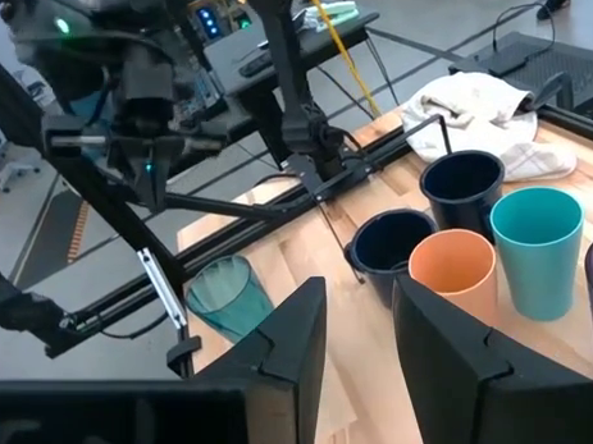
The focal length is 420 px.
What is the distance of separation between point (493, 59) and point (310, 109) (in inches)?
34.67

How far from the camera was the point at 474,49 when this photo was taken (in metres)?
2.935

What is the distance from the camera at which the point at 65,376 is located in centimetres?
220.5

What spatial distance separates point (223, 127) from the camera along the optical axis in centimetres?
49.3

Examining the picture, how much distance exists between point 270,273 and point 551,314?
1.460ft

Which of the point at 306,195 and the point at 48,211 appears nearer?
the point at 306,195

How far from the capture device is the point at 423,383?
0.272ft

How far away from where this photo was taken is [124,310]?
0.819 m

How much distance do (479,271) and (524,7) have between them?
3.585 m

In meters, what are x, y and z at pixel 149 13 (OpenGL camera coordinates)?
(-0.153, 0.218, -0.443)

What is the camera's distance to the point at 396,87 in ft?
9.757

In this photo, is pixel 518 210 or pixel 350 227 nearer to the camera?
pixel 518 210

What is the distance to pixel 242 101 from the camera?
45.16 inches

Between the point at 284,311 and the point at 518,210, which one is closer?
the point at 284,311

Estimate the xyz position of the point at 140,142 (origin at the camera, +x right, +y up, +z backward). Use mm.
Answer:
(-155, 79, -426)

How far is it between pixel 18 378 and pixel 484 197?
2.715 metres

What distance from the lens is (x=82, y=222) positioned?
353.5cm
